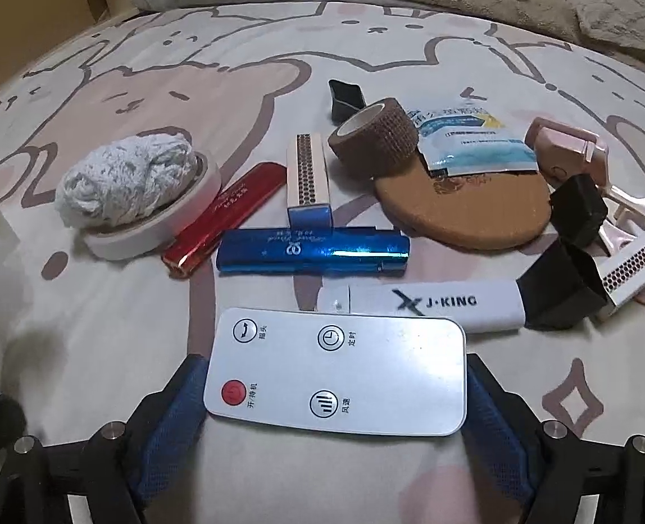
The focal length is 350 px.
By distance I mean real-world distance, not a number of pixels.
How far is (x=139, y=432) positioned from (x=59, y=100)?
18.13 inches

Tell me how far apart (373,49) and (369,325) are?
0.320 metres

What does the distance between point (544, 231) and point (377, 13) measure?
45.1 centimetres

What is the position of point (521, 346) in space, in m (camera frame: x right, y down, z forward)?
(0.073, 0.031, 0.110)

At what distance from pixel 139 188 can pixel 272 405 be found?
0.418 feet

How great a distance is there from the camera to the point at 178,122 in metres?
0.249

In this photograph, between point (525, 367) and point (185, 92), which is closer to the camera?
point (525, 367)

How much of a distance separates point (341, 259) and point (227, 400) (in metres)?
0.069

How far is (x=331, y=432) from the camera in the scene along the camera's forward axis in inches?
3.78

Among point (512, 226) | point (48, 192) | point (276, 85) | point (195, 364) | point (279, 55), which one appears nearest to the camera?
point (195, 364)

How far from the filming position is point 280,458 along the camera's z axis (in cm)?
9.5

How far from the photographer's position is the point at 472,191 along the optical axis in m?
0.154

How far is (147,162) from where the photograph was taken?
0.160m

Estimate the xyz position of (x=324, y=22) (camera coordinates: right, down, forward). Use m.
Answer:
(0.000, -0.329, 0.395)

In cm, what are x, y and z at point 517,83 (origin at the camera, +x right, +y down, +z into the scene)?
(17.9, -16.6, 25.3)

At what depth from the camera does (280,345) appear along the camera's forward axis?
110mm

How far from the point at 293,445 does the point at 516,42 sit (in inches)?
19.86

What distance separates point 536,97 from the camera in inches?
9.33

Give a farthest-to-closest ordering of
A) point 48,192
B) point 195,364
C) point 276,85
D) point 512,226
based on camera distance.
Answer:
point 276,85 → point 48,192 → point 512,226 → point 195,364

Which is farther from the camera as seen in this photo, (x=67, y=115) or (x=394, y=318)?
(x=67, y=115)

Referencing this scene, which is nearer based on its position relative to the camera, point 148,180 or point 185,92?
point 148,180

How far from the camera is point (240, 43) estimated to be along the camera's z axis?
0.360m

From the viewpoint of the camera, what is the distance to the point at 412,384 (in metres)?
0.098
